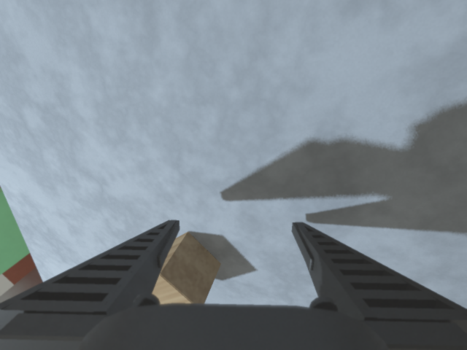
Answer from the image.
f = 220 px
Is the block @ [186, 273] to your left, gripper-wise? yep
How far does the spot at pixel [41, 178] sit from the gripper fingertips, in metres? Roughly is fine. 0.16 m
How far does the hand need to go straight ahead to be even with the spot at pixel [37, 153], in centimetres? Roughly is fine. 5 cm
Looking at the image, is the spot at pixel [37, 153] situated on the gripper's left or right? left
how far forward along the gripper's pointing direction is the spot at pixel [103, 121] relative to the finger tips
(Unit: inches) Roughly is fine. 1 in
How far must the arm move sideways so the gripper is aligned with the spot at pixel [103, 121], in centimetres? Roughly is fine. 7 cm to the left
